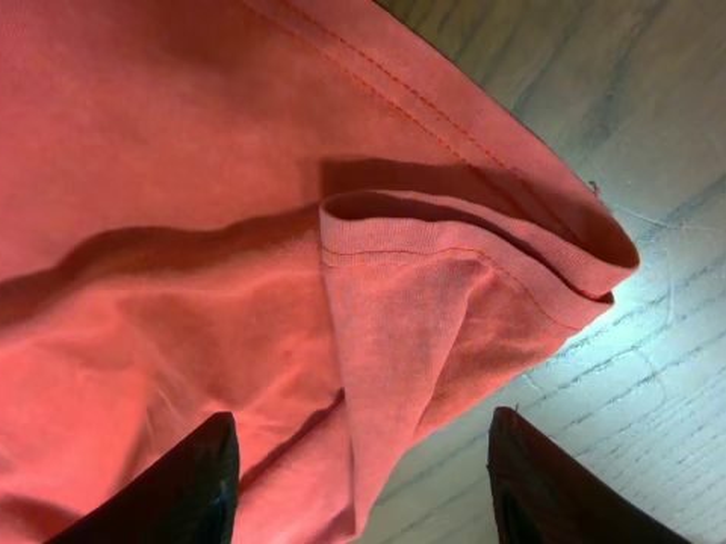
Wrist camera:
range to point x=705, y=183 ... 0.147 metres
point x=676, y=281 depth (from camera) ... 0.163 metres
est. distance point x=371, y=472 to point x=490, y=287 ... 0.090 metres
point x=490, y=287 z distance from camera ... 0.153 metres
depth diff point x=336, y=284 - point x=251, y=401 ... -0.038 metres
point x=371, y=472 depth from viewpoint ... 0.191 metres
